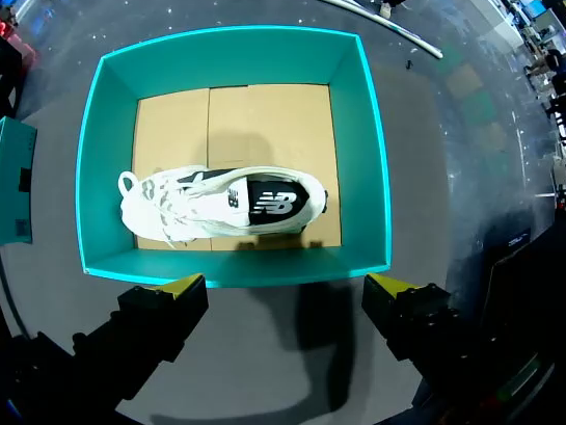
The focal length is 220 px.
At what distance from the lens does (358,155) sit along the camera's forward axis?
27.1 centimetres

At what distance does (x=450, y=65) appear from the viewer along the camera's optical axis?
128.5 centimetres

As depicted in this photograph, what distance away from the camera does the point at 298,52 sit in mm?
251

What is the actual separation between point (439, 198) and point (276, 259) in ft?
1.220

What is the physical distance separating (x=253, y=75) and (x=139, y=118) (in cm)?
22.0

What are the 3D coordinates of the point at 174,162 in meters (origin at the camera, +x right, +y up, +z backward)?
(-0.176, 0.079, -0.322)

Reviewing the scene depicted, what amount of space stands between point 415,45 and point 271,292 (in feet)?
7.086

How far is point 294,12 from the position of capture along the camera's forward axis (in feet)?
3.674

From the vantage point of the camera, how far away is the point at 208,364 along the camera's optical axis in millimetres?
334

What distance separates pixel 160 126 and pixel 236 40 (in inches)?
7.72

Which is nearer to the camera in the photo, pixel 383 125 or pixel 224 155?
pixel 224 155

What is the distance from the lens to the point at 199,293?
4.02 inches

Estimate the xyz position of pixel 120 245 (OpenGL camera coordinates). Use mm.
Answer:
(-253, -56, -274)

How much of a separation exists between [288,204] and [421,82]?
1.466ft

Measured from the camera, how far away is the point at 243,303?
13.44 inches

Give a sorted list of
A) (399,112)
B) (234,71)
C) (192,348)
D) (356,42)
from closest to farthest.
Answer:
1. (356,42)
2. (234,71)
3. (192,348)
4. (399,112)

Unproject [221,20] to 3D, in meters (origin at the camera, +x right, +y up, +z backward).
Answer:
(-0.437, 1.328, -1.053)

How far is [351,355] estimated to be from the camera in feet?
1.199

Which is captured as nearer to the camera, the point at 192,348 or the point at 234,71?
the point at 234,71

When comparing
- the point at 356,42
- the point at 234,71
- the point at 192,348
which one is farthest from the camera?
the point at 192,348

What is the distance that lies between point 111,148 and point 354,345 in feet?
1.811

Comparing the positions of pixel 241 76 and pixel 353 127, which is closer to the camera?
pixel 353 127

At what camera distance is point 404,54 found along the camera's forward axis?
1220 mm
